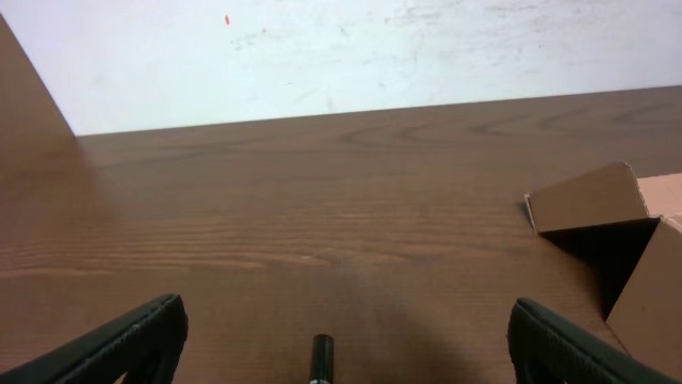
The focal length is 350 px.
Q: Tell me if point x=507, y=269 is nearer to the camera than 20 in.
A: Yep.
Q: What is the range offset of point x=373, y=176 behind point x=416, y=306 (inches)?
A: 6.3 in.
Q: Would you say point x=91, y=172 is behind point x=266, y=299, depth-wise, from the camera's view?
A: Yep.
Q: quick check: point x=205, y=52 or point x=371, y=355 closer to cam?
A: Point x=371, y=355.
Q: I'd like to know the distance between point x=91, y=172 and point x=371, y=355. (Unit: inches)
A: 20.3 in.
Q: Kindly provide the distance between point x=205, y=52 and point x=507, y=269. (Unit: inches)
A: 20.7 in.
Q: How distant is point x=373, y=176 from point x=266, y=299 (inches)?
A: 8.1 in.
